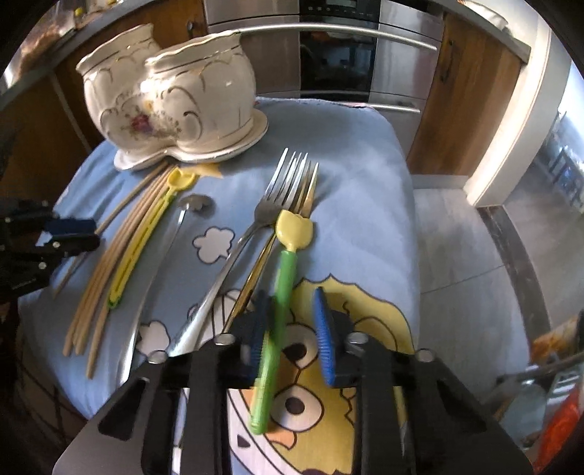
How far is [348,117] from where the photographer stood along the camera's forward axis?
22.7cm

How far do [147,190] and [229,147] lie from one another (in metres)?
0.092

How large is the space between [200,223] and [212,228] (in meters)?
0.013

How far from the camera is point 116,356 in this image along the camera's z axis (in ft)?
0.343

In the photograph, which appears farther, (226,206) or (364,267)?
(226,206)

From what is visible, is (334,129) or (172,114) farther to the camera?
(334,129)

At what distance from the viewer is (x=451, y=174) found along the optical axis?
2.571 ft

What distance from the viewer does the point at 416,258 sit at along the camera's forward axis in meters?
0.142

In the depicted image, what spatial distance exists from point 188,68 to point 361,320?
0.651ft

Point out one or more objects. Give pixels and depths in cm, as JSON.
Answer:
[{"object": "green-handled spoon", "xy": [283, 292], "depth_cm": 12.5}, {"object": "holder", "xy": [172, 99], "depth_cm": 12.2}]

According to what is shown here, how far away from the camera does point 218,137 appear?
0.544 feet

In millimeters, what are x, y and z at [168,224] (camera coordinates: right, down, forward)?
(-99, -14, 161)

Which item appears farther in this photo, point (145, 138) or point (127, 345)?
point (145, 138)

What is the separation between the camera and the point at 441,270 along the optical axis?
67.2cm

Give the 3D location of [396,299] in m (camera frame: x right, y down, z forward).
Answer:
(0.064, 0.035, 0.125)

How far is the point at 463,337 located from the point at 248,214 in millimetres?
791

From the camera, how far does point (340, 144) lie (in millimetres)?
202

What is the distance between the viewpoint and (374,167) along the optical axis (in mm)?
186
